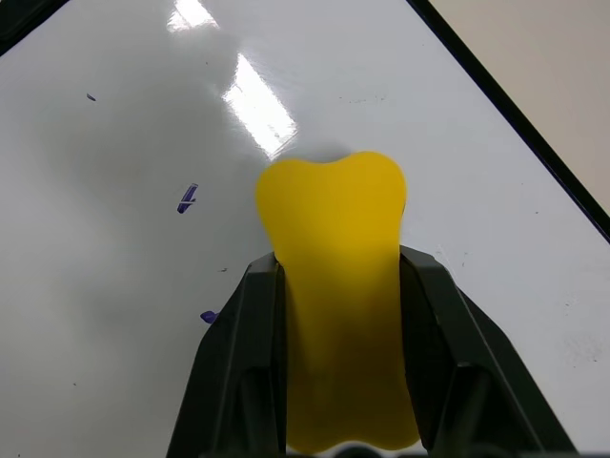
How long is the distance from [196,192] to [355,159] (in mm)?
50

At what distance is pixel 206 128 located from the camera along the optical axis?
0.372 feet

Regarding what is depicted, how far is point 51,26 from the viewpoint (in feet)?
0.355

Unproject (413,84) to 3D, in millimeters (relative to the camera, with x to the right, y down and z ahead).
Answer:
(34, -44, 114)

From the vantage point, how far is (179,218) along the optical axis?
0.112m

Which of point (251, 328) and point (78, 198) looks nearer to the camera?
point (251, 328)

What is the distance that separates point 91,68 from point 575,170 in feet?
0.493

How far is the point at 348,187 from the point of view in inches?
3.44

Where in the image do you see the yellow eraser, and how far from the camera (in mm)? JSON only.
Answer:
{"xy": [334, 277], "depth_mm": 84}

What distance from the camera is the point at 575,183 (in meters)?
0.115

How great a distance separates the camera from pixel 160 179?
11.2 cm

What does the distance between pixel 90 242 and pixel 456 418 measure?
0.103m

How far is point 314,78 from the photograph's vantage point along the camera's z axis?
11.5 cm

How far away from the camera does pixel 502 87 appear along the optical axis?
0.116 meters

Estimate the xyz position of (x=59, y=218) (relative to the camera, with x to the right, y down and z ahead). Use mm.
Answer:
(-70, -3, 109)

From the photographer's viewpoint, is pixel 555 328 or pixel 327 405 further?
pixel 555 328

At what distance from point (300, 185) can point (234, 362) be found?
4.3 centimetres
